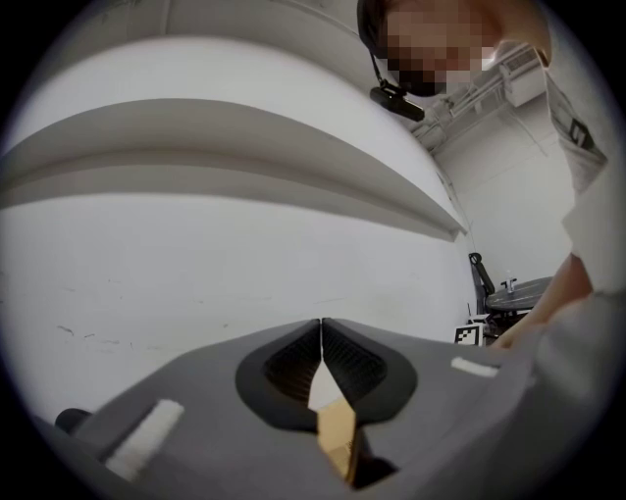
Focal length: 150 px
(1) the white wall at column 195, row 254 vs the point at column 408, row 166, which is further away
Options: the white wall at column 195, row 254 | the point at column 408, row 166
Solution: the point at column 408, row 166
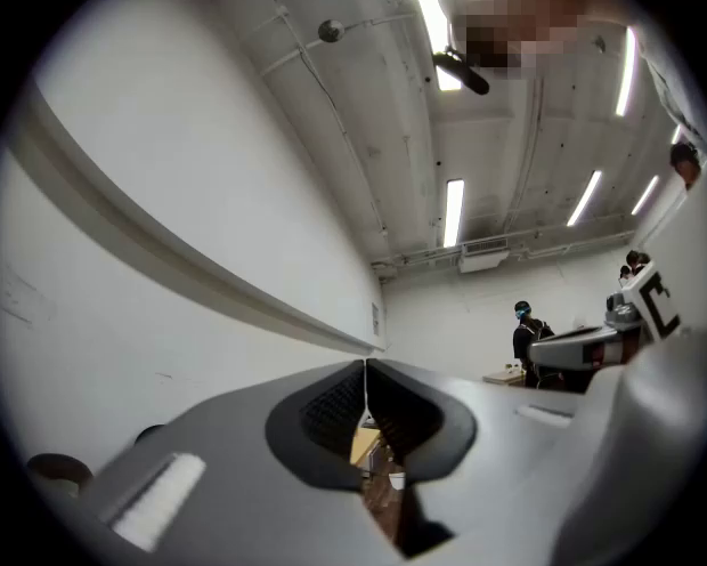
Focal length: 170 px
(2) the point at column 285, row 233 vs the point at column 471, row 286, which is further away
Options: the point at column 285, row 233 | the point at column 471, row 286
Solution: the point at column 471, row 286
